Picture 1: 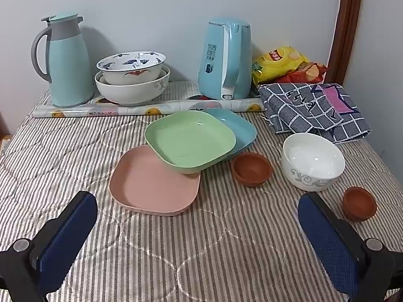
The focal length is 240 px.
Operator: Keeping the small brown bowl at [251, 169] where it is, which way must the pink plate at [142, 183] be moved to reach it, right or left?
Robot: Right
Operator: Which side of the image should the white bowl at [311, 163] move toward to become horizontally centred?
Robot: Left
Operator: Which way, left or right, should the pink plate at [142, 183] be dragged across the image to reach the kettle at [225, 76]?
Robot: Right
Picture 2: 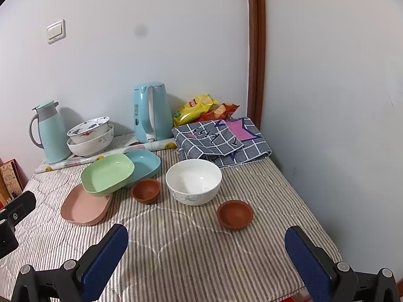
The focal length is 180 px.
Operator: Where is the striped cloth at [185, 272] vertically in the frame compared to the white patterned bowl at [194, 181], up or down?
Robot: Down
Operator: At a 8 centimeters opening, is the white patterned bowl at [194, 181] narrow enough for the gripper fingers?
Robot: No
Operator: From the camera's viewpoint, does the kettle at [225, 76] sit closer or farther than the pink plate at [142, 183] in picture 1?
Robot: Farther
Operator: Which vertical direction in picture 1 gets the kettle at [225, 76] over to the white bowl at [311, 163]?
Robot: Down
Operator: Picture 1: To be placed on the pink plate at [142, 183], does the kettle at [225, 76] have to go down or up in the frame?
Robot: Down
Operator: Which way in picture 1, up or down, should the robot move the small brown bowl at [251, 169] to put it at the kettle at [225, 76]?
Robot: Up
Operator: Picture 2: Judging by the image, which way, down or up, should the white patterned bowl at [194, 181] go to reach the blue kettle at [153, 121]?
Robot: Up
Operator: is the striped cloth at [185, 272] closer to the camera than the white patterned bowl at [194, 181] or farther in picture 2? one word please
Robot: Closer
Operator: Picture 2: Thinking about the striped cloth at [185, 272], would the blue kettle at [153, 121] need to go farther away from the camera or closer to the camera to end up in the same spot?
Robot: Closer
